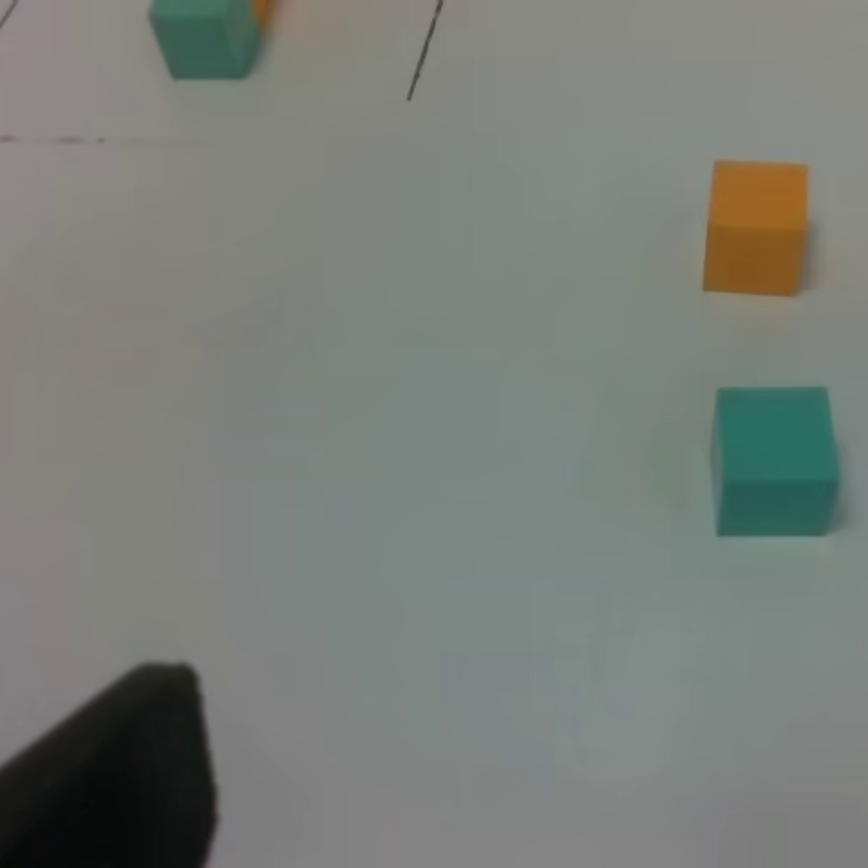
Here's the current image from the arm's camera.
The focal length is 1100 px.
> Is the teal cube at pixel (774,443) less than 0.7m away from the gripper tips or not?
Yes.
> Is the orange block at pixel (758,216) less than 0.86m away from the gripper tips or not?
Yes.
